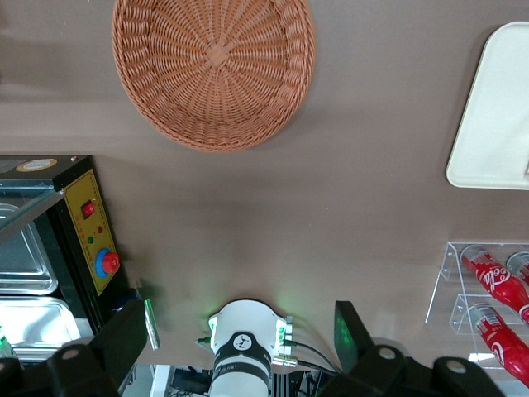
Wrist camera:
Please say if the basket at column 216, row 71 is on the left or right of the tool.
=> Left, as far as I can tell.
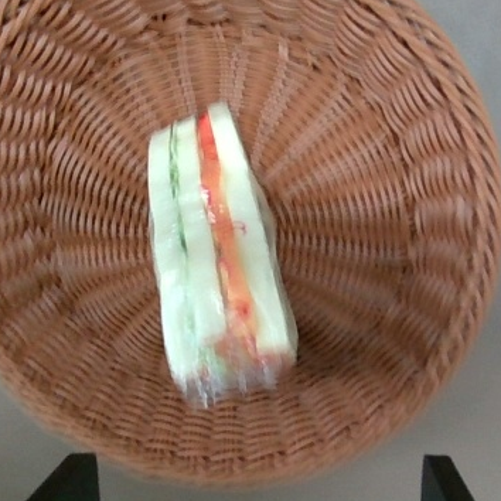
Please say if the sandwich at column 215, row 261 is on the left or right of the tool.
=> Left, as far as I can tell.
